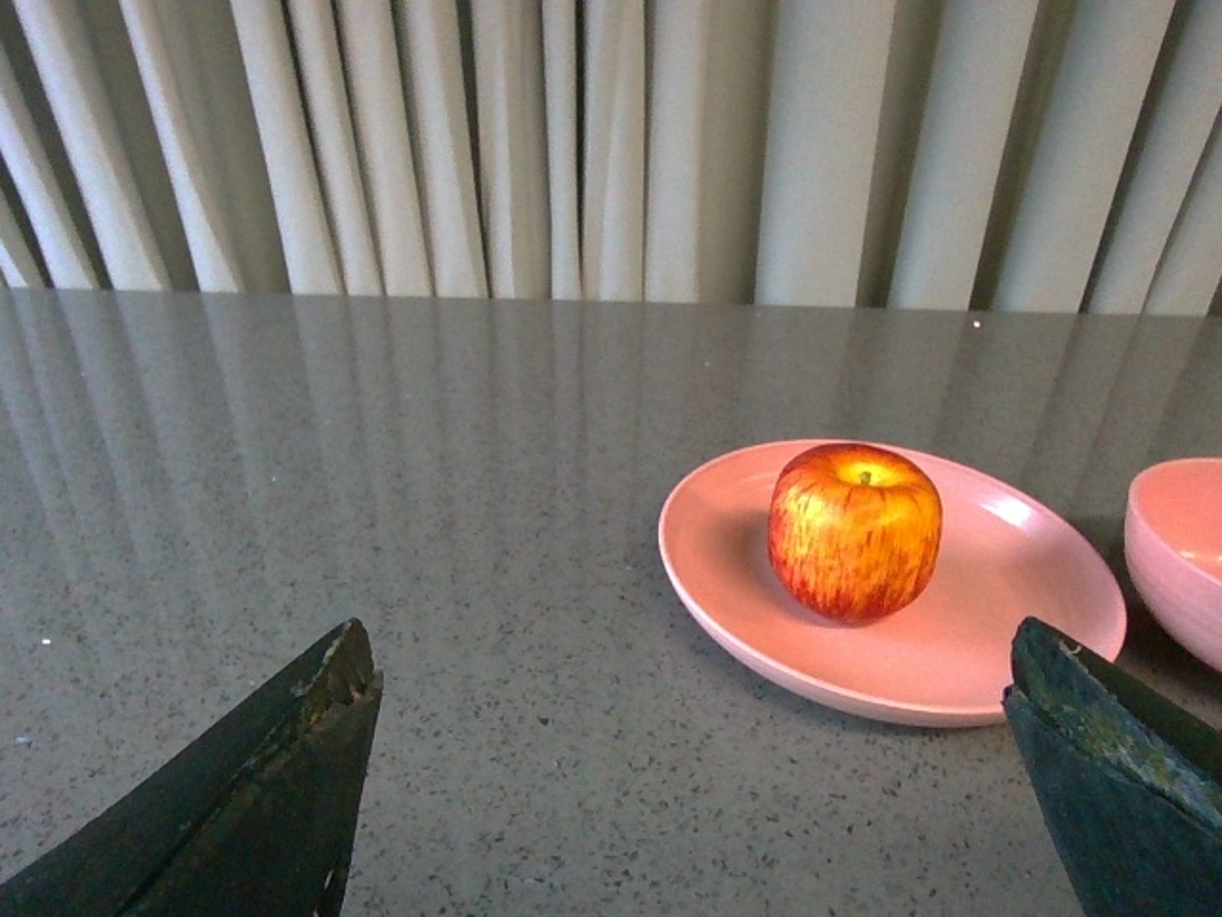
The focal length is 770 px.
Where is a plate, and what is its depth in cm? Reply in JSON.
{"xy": [930, 663], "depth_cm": 30.8}
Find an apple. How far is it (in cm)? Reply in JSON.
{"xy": [854, 511], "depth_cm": 29.2}
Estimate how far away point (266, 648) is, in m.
0.317
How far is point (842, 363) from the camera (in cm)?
61.1
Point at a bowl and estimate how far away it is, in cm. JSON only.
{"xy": [1173, 516], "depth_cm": 35.1}
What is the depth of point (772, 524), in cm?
32.5
